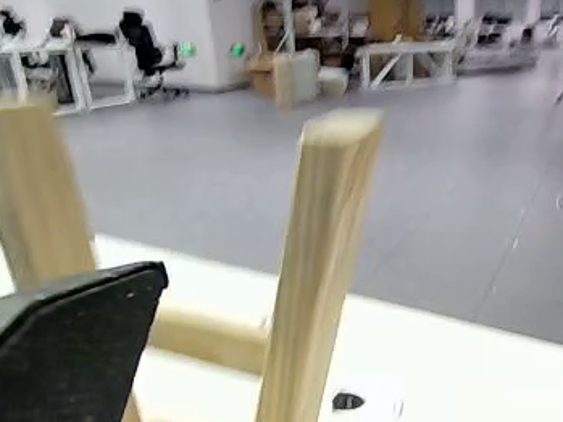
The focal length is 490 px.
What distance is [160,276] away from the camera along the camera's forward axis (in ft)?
0.335

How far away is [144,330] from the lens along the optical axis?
9.6 cm

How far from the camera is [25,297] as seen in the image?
0.075m

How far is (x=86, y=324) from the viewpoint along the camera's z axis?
0.263 feet

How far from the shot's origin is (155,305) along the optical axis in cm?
10.0
